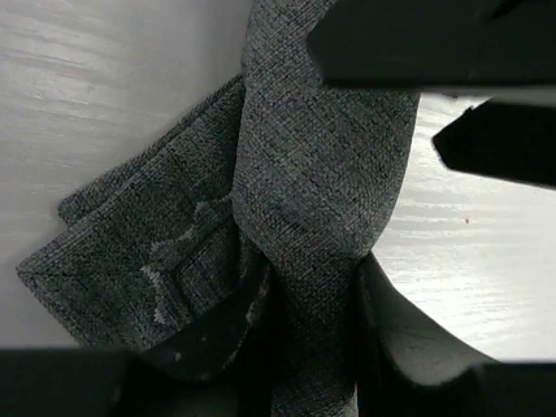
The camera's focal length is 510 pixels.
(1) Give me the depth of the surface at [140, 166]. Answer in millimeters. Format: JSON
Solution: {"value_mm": 129}
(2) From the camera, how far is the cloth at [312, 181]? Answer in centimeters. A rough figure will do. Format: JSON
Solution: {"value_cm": 12}
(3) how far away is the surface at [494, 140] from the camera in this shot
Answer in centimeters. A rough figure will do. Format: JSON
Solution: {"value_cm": 14}
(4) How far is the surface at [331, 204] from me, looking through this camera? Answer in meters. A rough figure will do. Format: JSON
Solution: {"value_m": 0.12}
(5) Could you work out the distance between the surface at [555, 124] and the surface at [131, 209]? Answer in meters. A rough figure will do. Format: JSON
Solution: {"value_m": 0.11}
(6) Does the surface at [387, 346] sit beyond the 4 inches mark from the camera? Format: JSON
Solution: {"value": false}
